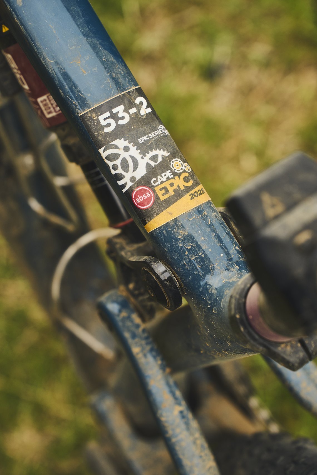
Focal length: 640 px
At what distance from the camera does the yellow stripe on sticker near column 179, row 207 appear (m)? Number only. 0.381
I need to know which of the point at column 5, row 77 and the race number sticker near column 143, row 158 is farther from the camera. point at column 5, row 77
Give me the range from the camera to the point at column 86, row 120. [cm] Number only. 38.1
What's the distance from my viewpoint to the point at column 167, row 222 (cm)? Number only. 38.1
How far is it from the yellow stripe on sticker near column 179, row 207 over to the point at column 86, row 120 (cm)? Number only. 7.7
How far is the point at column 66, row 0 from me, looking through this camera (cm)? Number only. 38.6
